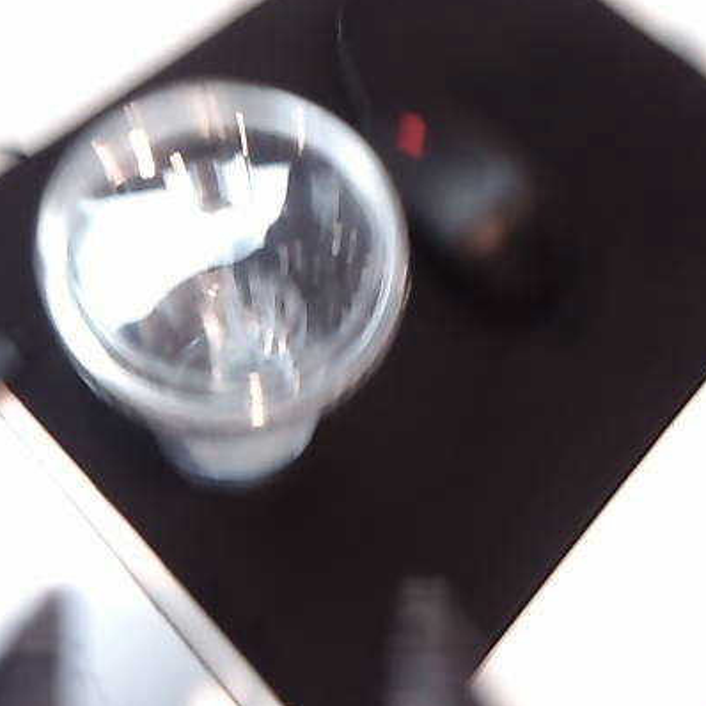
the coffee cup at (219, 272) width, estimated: 9.9 centimeters
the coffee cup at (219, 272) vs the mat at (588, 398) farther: the mat
